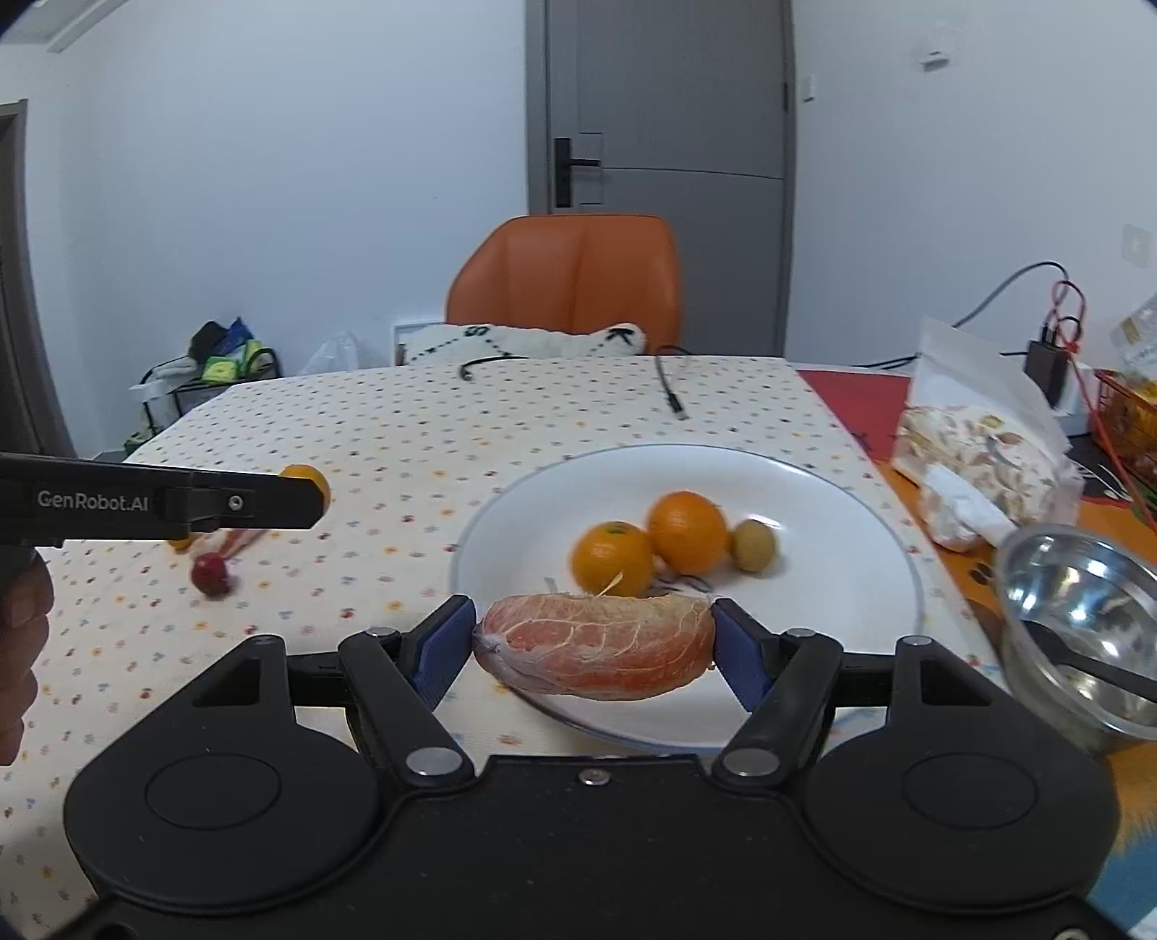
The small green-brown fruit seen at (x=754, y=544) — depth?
25.7 centimetres

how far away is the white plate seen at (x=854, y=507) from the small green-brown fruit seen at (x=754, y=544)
6.0 centimetres

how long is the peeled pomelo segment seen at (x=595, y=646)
5.6 centimetres

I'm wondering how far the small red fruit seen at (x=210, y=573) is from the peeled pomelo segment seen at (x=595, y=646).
25.8 centimetres

